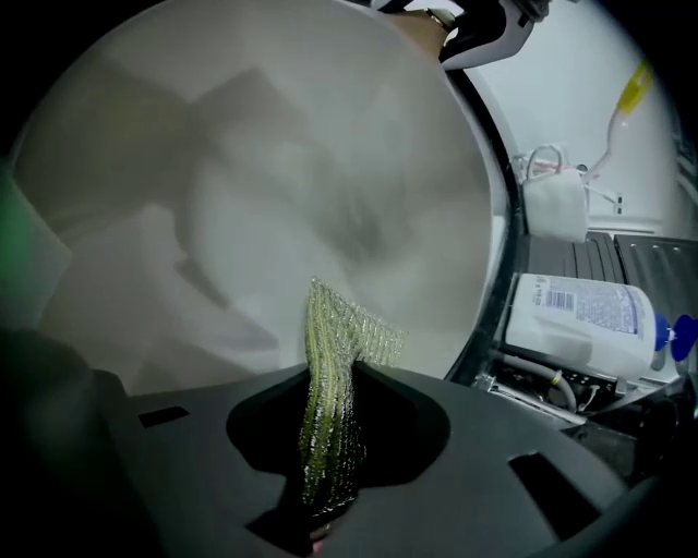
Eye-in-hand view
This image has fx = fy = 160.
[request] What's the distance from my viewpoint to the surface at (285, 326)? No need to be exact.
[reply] I'd say 12 centimeters.
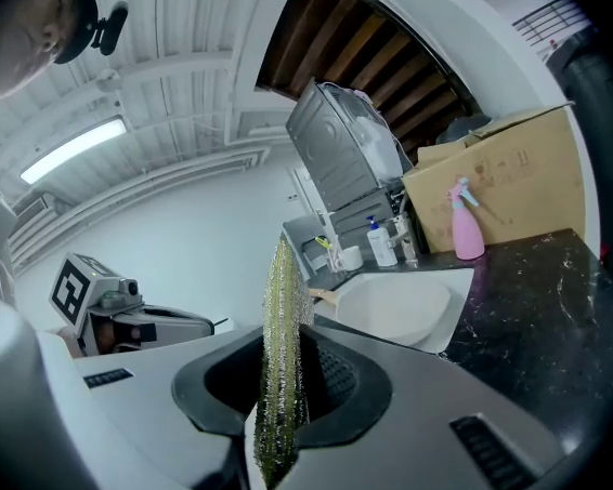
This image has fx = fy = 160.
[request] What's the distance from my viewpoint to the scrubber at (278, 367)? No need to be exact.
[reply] I'd say 7 centimeters.
